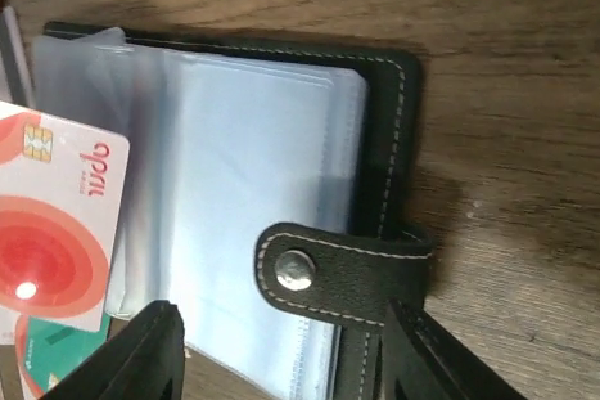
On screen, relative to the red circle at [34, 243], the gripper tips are lower.
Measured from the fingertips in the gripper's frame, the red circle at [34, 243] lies 3 in to the left, 1 in down and 2 in forward.
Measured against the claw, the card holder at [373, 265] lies right.
